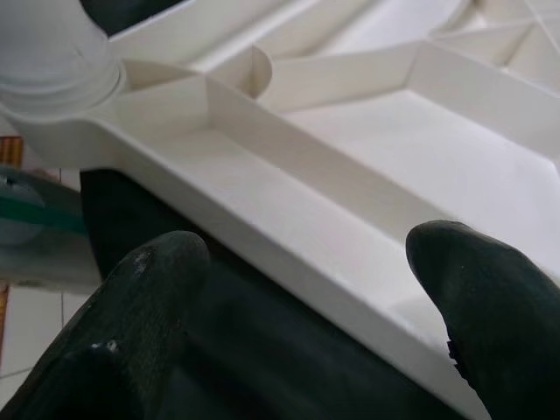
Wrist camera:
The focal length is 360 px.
depth to the spot at pixel 132,66 (inches):
6.9
the spot at pixel 336,380 → the spot at pixel 160,371 length (inches):
3.2
depth at the spot at pixel 189,186 (inches):
5.4
depth to the spot at pixel 72,377 (inches):
2.1
the spot at pixel 442,297 z distance from camera (inches):
3.3
the spot at pixel 160,371 depth from viewpoint (inches):
2.6
spatial distance the spot at pixel 132,66 to the spot at pixel 189,186 (inches):
3.2
direct distance the spot at pixel 320,161–the spot at pixel 72,377 (inches):
5.2
